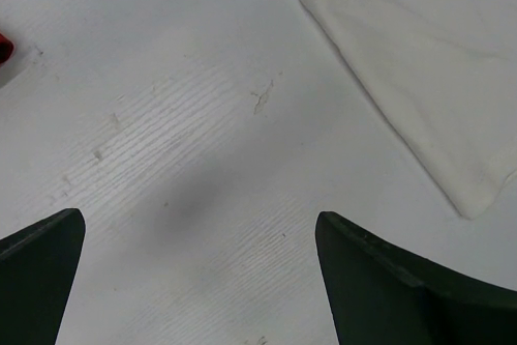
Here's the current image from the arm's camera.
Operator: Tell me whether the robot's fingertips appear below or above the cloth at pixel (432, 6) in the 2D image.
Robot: Below.
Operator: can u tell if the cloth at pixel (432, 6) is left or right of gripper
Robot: Right.
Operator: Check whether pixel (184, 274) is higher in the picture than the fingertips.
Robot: No.
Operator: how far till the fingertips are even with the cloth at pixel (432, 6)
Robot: Approx. 21.6 cm.
